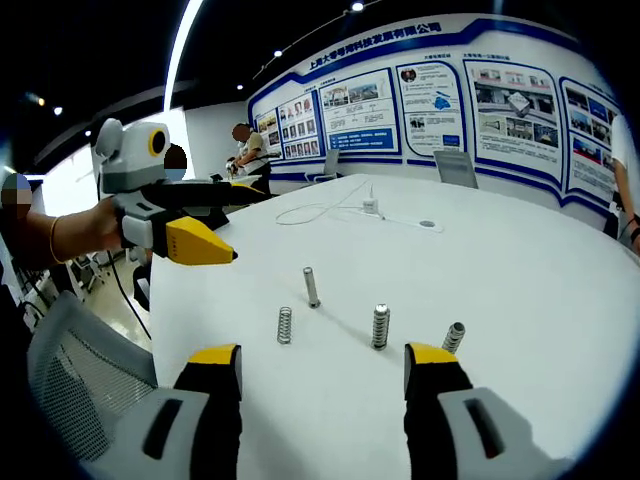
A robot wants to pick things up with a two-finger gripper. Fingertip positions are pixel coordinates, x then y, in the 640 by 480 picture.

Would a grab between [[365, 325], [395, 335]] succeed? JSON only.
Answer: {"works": true}

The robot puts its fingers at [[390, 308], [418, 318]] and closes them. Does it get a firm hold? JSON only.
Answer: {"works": false, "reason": "misses"}

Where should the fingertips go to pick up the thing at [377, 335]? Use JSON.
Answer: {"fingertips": [[361, 321], [400, 337]]}

